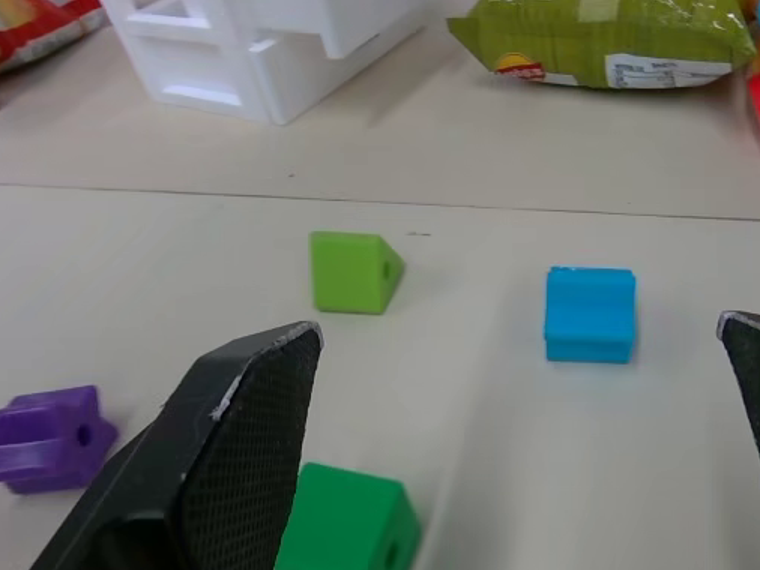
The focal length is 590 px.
1. What is the true 3D distance from the dark green block at 347,542 to the blue block at 592,314?
about 10.2 cm
2. To grasp the blue block at 592,314, what opening width is needed?
about 2.9 cm
3. For the blue block at 592,314 and the dark green block at 347,542, whose distance to the camera is larger?
the blue block
